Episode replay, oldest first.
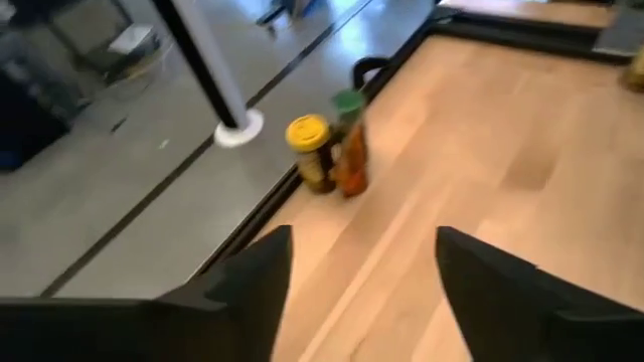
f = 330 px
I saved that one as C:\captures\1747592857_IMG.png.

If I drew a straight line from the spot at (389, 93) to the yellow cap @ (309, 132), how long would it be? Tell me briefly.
It's about 248 mm.
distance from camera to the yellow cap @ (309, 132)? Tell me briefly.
About 392 mm from the camera.
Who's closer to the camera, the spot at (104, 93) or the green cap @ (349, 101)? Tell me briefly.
The green cap @ (349, 101).
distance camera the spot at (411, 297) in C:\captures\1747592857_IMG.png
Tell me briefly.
It's 361 mm away.
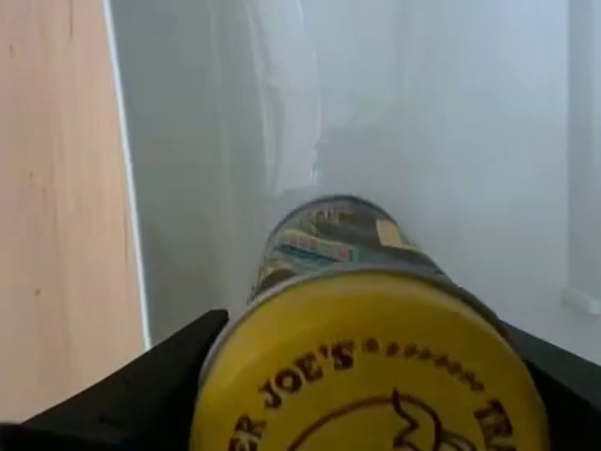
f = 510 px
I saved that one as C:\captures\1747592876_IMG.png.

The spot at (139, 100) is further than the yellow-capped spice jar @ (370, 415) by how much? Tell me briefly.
126 mm.
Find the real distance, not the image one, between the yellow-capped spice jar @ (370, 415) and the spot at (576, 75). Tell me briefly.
Just about 165 mm.
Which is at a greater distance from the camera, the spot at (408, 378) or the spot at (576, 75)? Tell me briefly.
I think the spot at (576, 75).
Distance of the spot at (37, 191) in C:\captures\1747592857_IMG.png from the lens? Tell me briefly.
About 1927 mm from the camera.
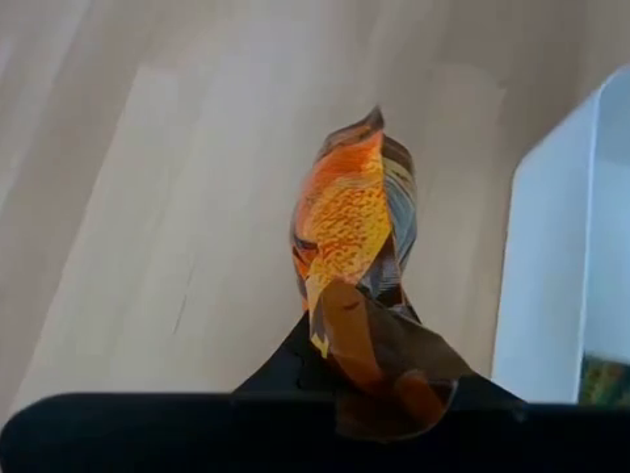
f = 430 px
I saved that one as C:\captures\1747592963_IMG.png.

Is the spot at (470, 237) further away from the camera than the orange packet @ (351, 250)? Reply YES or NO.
YES
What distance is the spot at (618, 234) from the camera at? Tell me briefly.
It's roughly 272 mm from the lens.
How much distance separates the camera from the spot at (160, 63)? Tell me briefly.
Depth: 271 mm.
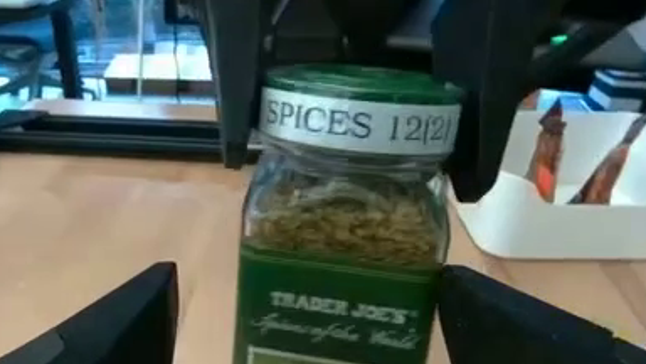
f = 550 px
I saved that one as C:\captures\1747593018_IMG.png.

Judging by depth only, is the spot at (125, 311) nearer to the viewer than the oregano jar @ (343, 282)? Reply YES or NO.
YES
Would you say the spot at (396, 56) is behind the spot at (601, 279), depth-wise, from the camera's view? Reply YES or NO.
YES
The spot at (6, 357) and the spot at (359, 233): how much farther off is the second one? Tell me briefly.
by 48 mm
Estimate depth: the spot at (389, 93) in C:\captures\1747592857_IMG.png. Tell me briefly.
About 576 mm.
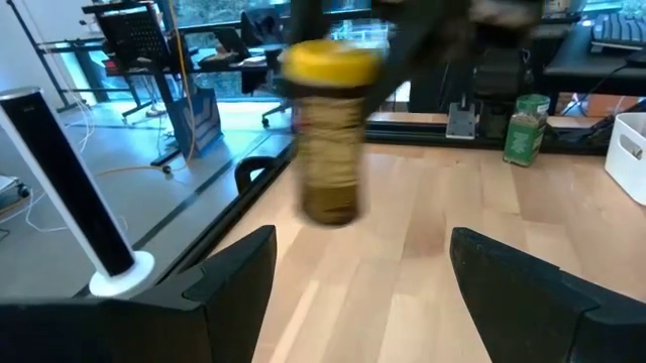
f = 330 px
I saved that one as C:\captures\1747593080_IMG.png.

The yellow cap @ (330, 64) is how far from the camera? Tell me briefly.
Estimated at 164 mm.
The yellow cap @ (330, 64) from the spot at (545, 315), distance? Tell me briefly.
Looks like 138 mm.
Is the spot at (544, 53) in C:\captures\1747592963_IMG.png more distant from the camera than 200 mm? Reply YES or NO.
YES
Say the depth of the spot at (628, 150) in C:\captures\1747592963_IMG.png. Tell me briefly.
262 mm, roughly.
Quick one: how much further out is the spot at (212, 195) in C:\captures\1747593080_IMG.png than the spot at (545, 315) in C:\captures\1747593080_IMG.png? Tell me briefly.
Something like 2204 mm.
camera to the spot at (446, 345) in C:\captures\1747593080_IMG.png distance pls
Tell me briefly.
Close to 294 mm.
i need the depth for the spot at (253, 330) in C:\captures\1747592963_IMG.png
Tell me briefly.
I'd say 246 mm.
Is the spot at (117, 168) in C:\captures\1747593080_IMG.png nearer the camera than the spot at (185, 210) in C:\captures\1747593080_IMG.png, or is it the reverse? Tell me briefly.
The spot at (185, 210) in C:\captures\1747593080_IMG.png is the nearer one.
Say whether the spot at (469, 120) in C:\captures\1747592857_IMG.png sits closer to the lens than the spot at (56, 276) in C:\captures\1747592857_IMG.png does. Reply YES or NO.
YES
